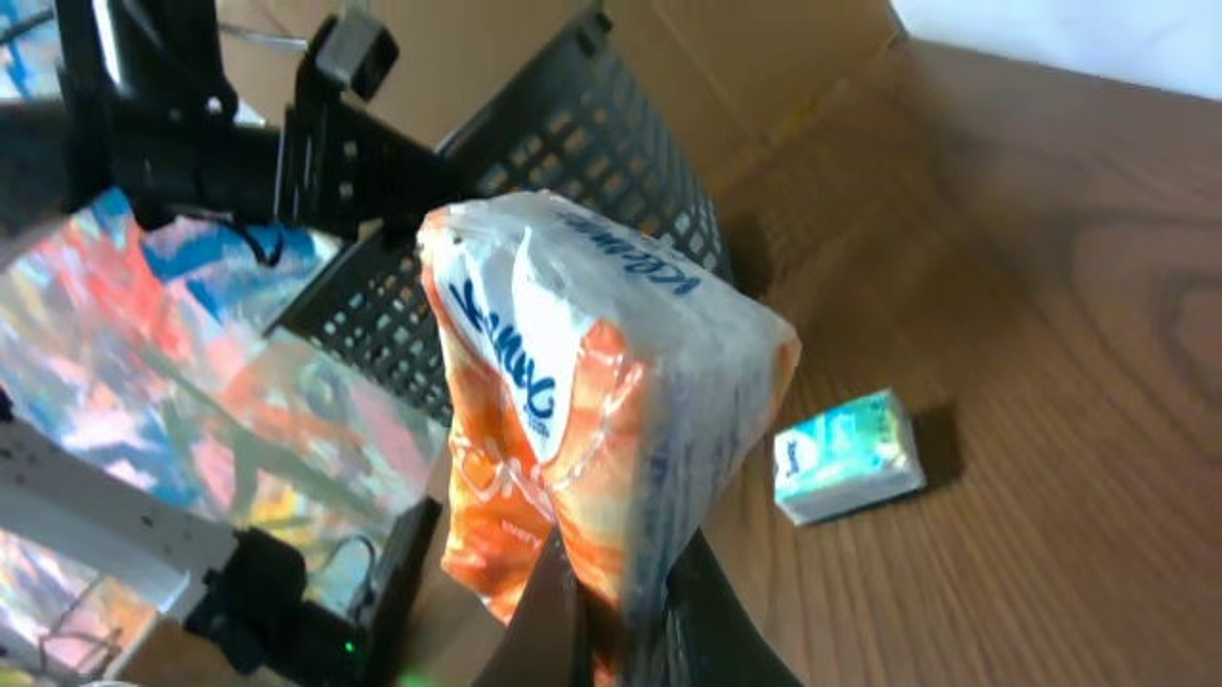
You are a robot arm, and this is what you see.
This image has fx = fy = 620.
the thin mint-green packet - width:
5.3 cm
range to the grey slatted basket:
48.3 cm
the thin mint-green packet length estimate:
7.5 cm
